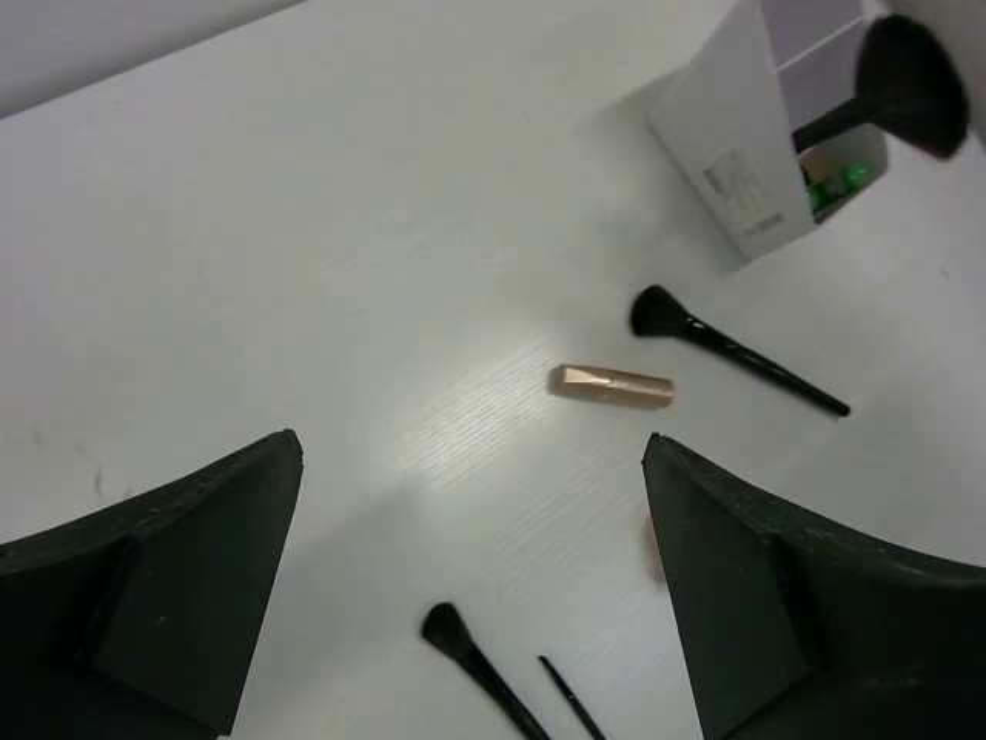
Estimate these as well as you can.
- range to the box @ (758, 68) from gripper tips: 340 mm
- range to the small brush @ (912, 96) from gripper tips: 313 mm
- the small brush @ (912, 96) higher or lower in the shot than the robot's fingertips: higher
